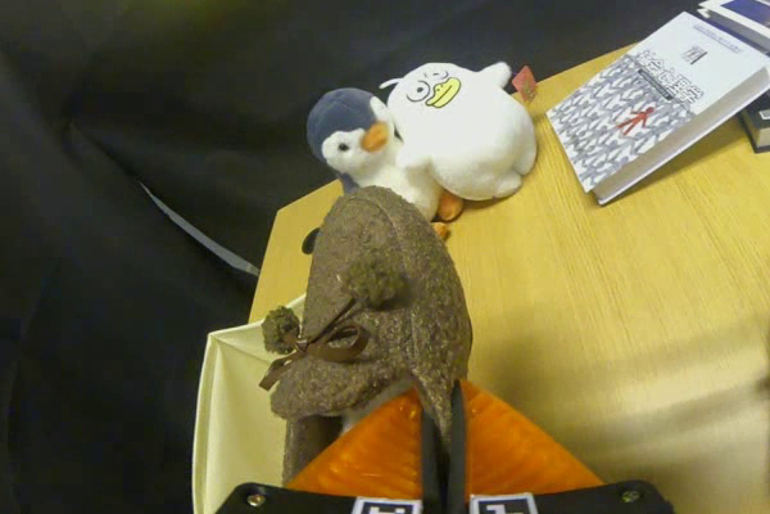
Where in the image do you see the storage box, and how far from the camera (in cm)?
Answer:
[232, 413], 33 cm
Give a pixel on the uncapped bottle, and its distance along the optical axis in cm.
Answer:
Not in frame.
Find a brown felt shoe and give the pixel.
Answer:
[377, 309]
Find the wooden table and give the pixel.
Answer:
[637, 309]
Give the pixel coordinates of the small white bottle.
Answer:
No small white bottle in this image.
